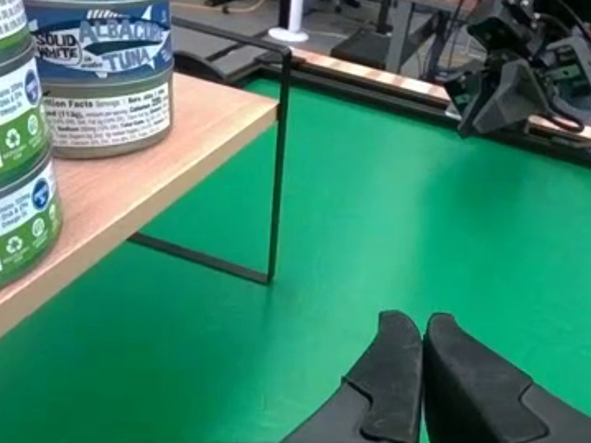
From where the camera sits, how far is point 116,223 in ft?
0.73

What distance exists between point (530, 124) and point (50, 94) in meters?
0.67

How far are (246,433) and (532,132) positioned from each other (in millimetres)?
608

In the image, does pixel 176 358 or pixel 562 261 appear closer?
pixel 176 358

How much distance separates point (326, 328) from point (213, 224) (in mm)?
158

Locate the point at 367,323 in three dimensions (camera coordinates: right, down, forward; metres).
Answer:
(0.055, 0.077, 0.396)

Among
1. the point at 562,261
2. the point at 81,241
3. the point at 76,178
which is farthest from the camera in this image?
the point at 562,261

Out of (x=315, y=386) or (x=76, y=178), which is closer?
(x=76, y=178)

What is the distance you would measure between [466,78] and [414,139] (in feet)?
0.43

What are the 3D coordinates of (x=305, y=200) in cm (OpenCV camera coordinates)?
(1.1, -2.1, 53.8)

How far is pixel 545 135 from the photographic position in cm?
71.7

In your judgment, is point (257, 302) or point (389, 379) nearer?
point (389, 379)

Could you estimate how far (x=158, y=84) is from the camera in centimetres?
25.8

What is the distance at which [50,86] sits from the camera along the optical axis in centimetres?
23.3

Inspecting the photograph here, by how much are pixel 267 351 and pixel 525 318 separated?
0.691 feet

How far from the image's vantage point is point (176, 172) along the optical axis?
0.852 feet

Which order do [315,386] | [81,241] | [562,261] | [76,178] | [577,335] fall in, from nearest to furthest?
[81,241], [76,178], [315,386], [577,335], [562,261]

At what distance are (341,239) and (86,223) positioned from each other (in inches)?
11.50

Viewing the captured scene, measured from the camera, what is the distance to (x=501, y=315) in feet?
1.35

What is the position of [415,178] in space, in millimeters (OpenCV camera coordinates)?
(137, -48, 597)

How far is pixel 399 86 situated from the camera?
0.84 metres

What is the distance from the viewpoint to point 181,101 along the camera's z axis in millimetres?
330

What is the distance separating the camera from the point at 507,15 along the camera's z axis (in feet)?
1.67
